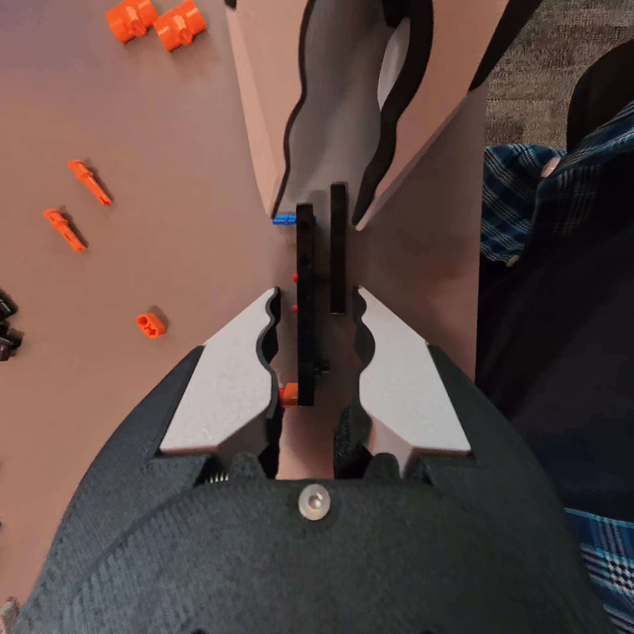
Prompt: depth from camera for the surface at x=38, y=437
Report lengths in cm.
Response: Around 16.5 cm.

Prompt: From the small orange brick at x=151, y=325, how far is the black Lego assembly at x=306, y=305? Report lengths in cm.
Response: Somewhere around 8.9 cm.

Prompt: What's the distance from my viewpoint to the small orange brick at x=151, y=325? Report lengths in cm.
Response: It's 15.1 cm away.

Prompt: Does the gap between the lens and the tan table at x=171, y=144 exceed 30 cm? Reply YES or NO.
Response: NO

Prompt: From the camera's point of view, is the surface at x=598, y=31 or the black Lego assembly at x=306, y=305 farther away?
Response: I'd go with the surface at x=598, y=31.

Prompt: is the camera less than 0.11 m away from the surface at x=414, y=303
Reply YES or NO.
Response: NO

